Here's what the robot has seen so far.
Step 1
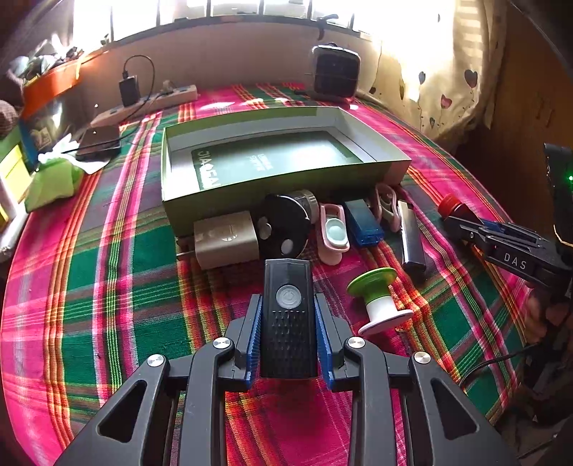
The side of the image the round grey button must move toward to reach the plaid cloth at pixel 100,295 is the left.
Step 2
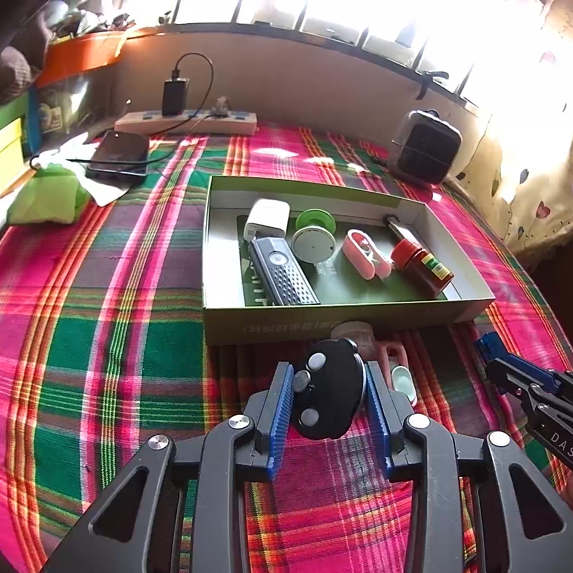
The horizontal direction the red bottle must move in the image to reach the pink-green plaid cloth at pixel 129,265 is left.
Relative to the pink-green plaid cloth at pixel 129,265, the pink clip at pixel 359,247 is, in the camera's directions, 18 centimeters right, 2 centimeters up and 6 centimeters forward.
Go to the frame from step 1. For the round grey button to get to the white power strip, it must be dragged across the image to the left.
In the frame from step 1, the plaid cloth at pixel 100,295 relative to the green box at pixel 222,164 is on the left.
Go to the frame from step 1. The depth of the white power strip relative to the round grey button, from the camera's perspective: farther.
